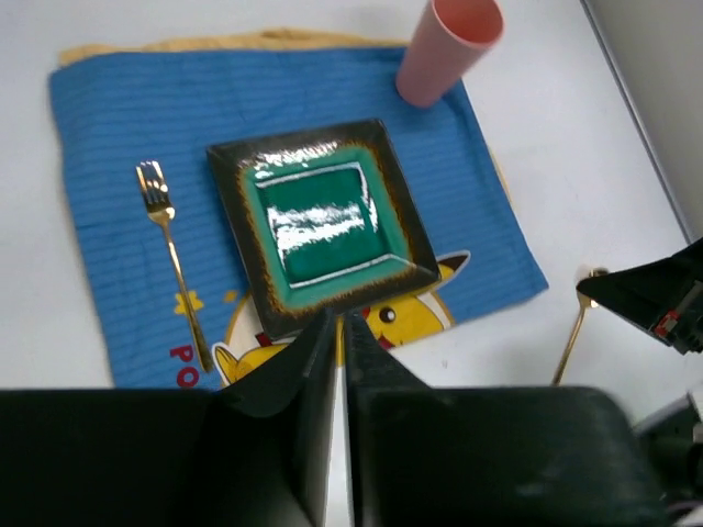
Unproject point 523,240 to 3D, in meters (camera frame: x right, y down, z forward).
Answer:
(0.214, -0.036, 0.544)

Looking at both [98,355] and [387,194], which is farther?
[387,194]

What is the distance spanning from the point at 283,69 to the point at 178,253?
244 mm

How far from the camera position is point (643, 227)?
2.082ft

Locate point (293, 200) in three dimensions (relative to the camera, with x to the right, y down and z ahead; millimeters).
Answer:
(-65, -74, 459)

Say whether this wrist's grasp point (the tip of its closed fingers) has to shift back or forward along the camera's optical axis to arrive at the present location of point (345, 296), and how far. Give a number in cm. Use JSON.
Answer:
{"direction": "forward", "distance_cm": 30.1}

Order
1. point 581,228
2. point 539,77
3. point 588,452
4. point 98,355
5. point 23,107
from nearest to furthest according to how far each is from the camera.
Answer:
point 588,452, point 98,355, point 23,107, point 581,228, point 539,77

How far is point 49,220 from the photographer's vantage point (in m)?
0.393

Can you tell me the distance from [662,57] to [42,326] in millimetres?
909

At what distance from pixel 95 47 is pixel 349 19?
0.988 feet

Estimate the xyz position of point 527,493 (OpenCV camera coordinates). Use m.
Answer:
(0.012, 0.015, 0.029)

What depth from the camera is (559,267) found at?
1.860ft

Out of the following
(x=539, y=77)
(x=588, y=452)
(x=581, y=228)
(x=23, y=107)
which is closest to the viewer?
(x=588, y=452)

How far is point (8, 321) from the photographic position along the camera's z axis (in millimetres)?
365

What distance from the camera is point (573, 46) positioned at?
67.9 cm

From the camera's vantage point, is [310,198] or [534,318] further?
[534,318]

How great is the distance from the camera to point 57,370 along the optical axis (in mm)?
368

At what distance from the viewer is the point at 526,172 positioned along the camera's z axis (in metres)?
0.587

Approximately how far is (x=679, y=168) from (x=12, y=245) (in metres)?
0.902

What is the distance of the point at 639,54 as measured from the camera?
2.311ft

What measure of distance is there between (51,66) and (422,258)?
0.428m

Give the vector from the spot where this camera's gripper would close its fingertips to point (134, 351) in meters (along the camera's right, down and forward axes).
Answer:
(-0.193, 0.058, 0.237)

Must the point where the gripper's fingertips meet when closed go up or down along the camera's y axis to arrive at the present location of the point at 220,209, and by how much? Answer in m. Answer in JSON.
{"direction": "up", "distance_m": 0.078}

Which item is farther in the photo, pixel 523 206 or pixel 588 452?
pixel 523 206

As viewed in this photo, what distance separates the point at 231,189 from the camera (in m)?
0.435

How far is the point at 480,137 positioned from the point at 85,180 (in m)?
0.452

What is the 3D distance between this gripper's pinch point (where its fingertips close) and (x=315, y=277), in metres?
0.301
